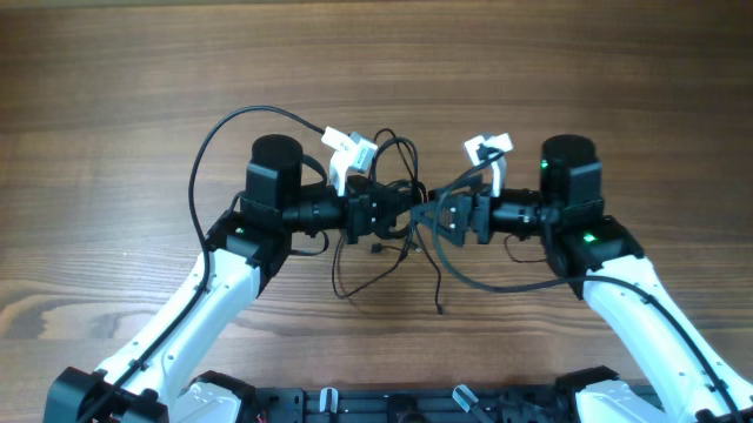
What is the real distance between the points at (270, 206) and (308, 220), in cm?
6.7
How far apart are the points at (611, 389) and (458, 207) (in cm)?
29.2
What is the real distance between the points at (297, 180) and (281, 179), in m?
0.026
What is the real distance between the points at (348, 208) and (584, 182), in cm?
26.6
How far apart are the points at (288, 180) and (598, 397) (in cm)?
44.8
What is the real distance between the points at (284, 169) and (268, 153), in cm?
2.6
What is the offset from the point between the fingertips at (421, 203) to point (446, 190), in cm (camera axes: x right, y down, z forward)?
3.7, -1.8, 2.9
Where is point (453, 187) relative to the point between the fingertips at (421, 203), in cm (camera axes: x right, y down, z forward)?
4.6, -2.3, 2.4
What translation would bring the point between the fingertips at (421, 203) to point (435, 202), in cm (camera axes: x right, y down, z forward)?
1.2, -0.1, -6.3
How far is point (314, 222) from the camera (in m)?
0.656
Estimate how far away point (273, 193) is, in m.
0.584
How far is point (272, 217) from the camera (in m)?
0.610
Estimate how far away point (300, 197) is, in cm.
65.0
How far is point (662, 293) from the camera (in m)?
0.516
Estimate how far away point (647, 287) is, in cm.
52.2
